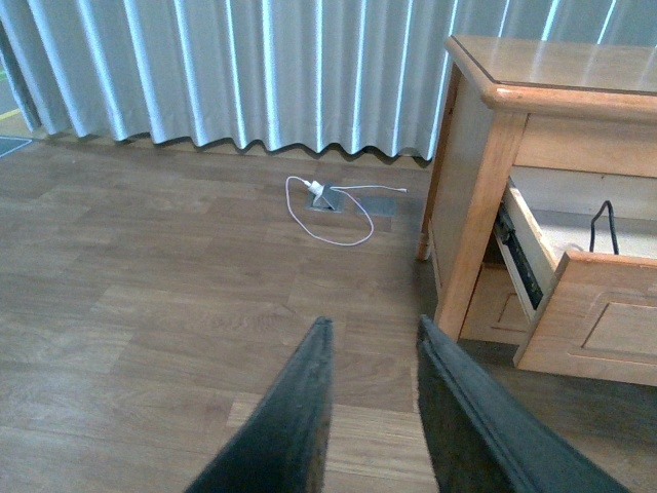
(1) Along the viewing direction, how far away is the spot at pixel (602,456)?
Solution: 62.6cm
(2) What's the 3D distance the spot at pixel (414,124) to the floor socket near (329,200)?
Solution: 45.7cm
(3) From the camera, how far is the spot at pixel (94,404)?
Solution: 67.5cm
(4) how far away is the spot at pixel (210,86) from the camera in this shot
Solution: 144.4cm
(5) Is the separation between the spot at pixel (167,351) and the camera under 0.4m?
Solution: nope
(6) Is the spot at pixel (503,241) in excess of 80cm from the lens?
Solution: nope
